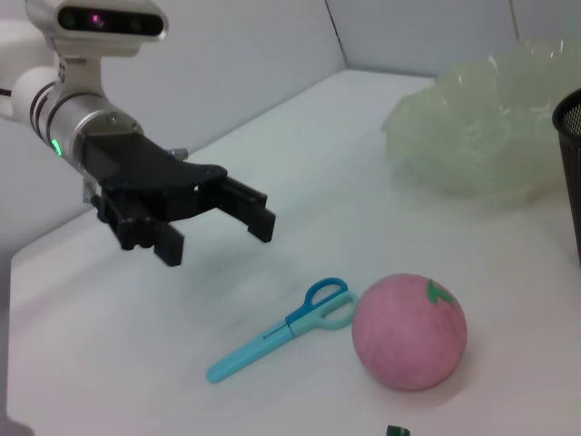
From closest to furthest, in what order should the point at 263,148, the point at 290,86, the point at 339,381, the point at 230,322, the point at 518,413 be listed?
the point at 518,413, the point at 339,381, the point at 230,322, the point at 263,148, the point at 290,86

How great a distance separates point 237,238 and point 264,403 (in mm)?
235

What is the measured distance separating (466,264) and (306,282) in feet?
0.423

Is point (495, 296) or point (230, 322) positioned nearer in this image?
point (495, 296)

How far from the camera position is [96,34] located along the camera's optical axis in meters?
0.349

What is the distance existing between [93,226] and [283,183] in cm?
29.5

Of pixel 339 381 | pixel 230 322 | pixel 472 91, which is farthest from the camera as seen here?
pixel 472 91

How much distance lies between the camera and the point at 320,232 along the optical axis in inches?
20.14

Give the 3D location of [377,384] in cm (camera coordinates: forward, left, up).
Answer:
(33.5, -4.9, -10.0)

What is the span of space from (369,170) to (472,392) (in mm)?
314

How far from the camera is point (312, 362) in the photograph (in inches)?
14.68

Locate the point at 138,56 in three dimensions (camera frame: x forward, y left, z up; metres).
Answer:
(0.796, 0.227, 0.234)

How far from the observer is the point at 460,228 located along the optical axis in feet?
1.429

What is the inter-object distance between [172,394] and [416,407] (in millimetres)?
183

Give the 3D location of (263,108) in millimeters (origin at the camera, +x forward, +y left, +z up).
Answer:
(905, 54, 182)

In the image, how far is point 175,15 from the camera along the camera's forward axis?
0.800 m

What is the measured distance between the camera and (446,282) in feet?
1.275

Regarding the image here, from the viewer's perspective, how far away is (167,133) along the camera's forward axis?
85.2cm

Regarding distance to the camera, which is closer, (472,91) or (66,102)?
(66,102)

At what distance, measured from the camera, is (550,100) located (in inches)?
20.69

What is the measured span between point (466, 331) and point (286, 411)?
0.398 feet

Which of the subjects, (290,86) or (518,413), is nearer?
(518,413)

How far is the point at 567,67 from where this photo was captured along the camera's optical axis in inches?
20.02
